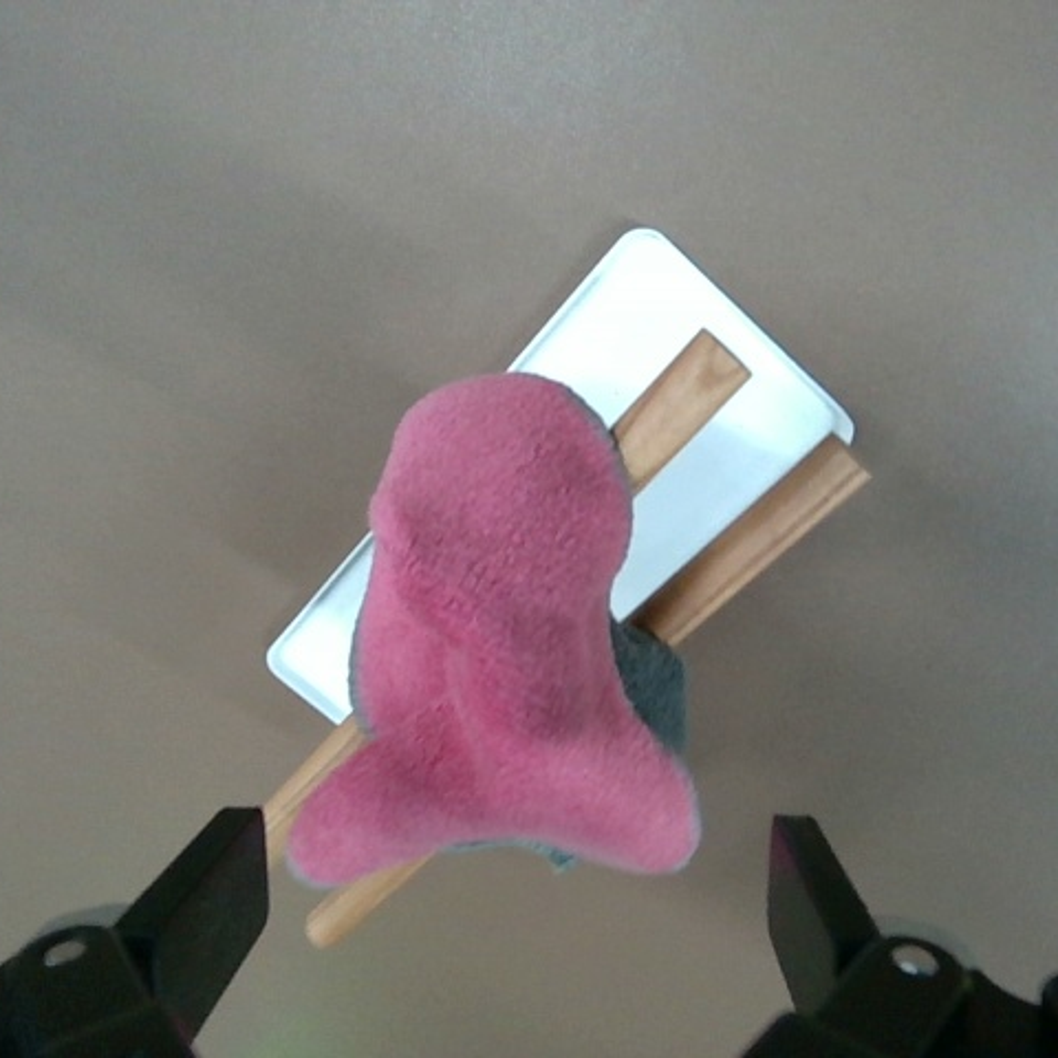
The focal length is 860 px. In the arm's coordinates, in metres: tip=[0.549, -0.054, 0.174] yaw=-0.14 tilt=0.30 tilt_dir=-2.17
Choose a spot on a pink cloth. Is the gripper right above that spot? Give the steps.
Pink cloth: at (510, 737)
Going straight down, the gripper lands at: (534, 809)
Gap right in the image ≈ -0.005 m
Gap up in the image ≈ 0.019 m
Image right, in the arm's axes = (cos(yaw), sin(yaw)) = (cos(-0.14), sin(-0.14)) = (0.990, -0.140)
Image up, in the arm's axes = (-sin(yaw), cos(yaw)) = (0.140, 0.990)
Move = gap right × image right + gap up × image up = -0.005 × (0.990, -0.140) + 0.019 × (0.140, 0.990) = (-0.002, 0.020) m
Target = tip + move = (0.549, -0.054) + (-0.002, 0.020) = (0.547, -0.034) m
Length of the move = √((-0.002)² + 0.020²) = 0.02010 m
Lined up (within 0.02 m)? 0.02010 ≥ 0.02, so no
